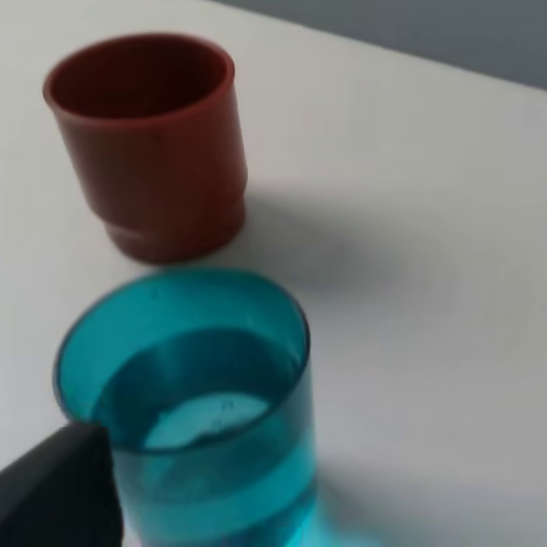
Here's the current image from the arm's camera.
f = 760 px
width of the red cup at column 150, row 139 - 2.9 inches.
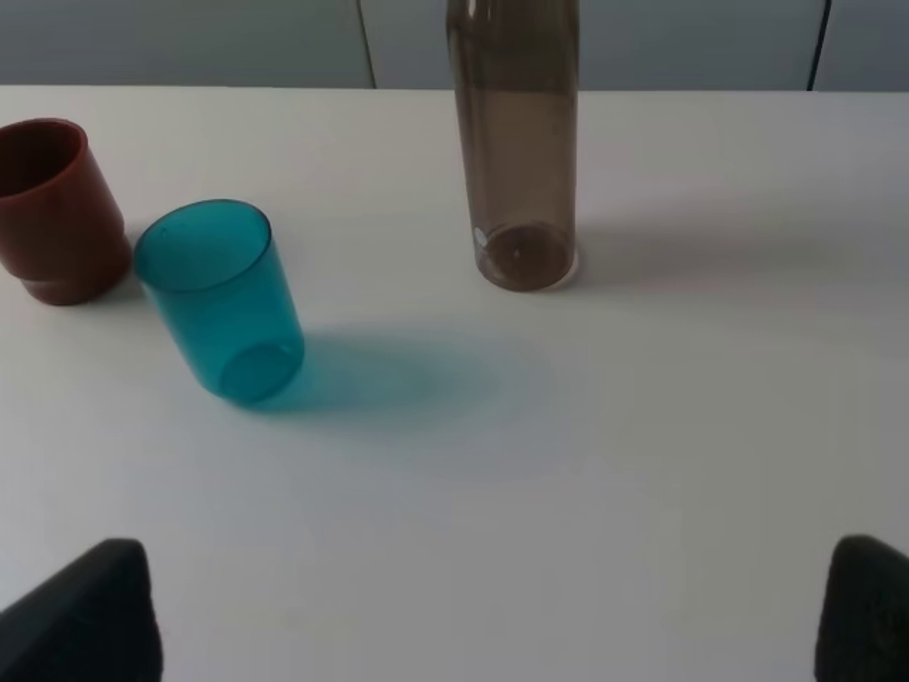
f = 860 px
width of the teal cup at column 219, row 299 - 2.5 inches.
